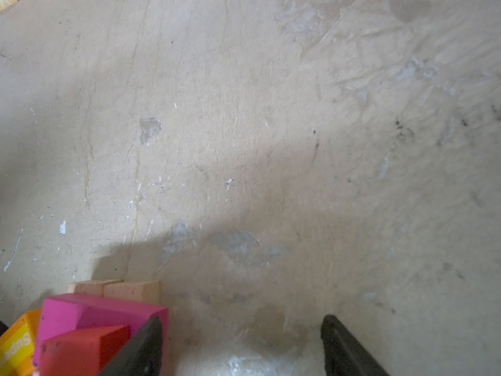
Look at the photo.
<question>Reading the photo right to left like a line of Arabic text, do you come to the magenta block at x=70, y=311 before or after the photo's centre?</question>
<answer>after</answer>
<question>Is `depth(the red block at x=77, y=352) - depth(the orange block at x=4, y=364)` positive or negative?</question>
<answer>negative</answer>
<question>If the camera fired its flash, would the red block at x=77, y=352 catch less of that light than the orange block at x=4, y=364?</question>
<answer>no</answer>
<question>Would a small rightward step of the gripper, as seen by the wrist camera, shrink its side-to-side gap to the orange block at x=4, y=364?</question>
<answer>no</answer>
